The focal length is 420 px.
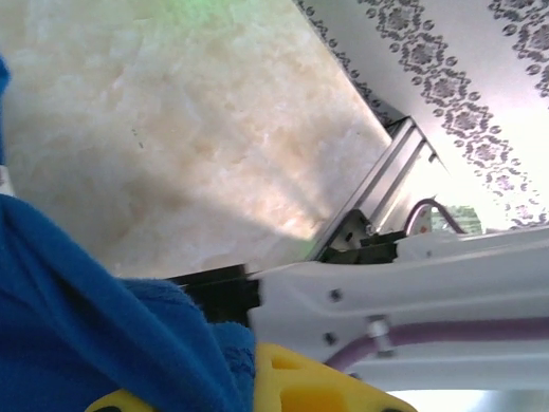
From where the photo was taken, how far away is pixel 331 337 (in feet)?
0.572

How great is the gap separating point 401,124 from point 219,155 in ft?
1.146

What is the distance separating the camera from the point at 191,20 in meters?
0.473

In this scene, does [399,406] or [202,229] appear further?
[202,229]

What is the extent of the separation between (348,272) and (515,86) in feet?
1.687

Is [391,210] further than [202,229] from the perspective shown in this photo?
Yes

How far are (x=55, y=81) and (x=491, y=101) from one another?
1.806ft

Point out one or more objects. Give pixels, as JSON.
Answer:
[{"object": "t-shirt", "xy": [22, 316]}]

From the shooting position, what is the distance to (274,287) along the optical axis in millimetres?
188

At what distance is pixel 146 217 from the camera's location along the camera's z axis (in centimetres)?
39.1

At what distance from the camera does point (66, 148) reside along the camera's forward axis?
36.2 centimetres

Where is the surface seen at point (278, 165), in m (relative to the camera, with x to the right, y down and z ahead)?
(0.004, -0.048, 0.500)

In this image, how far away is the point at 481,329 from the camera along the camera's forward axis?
0.490ft

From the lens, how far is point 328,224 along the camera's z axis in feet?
1.725

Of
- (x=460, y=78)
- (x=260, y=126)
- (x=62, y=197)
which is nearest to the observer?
(x=62, y=197)

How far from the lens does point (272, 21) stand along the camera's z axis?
1.798 ft

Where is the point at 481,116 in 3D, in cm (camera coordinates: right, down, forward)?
(29.7, -12.8, 61.5)

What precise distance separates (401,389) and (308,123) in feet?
1.374
